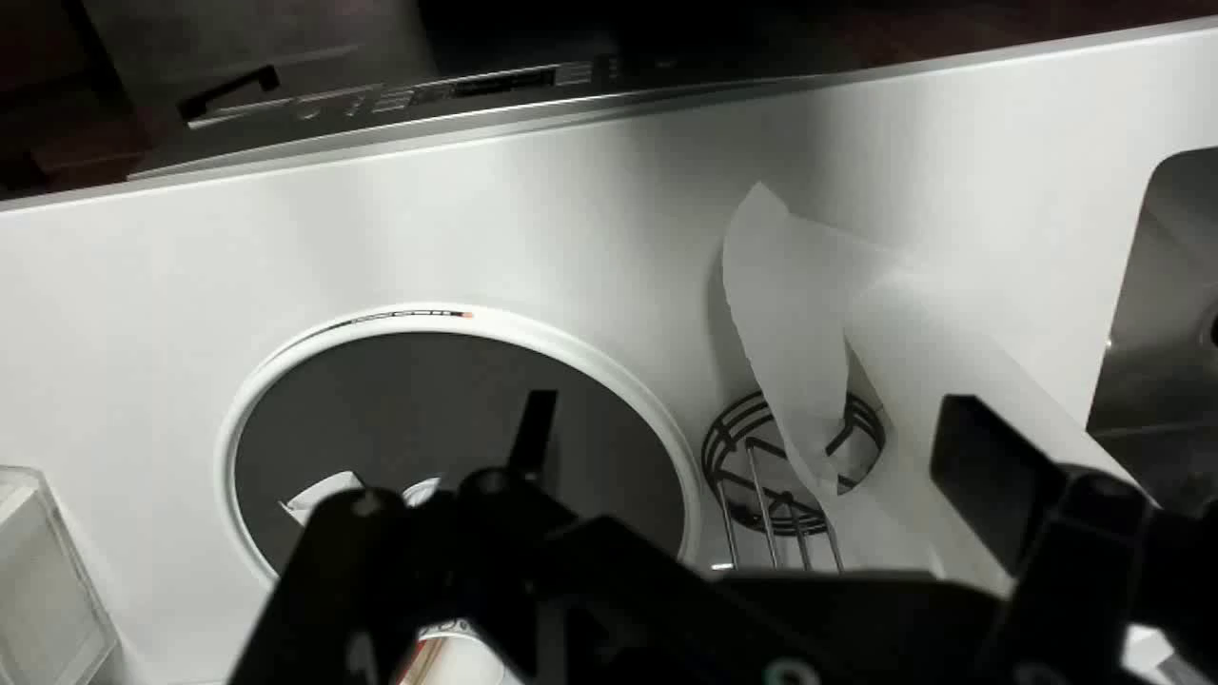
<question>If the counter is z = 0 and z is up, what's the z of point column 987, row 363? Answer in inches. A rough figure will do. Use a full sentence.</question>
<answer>Point column 987, row 363 is 5 in above the counter.</answer>
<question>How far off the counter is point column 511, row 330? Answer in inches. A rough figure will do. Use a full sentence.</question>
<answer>Relative to the counter, the height of point column 511, row 330 is 1 in.</answer>
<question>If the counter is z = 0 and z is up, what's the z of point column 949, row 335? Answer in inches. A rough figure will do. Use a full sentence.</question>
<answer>Relative to the counter, the height of point column 949, row 335 is 4 in.</answer>
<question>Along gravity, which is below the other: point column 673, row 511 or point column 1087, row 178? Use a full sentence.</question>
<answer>Of point column 673, row 511 and point column 1087, row 178, point column 1087, row 178 is lower.</answer>
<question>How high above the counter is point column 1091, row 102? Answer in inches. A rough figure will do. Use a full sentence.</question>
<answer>Point column 1091, row 102 is 0 in above the counter.</answer>
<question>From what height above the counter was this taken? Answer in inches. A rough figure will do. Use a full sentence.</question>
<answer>The lens's height over the counter is 19 in.</answer>
